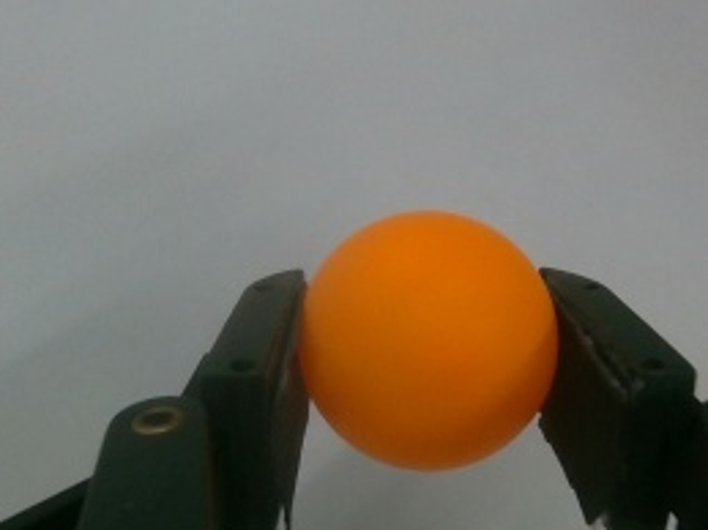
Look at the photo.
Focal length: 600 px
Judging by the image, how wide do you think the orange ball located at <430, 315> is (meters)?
Around 0.035 m across.

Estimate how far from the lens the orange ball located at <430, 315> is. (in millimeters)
69 mm, roughly.

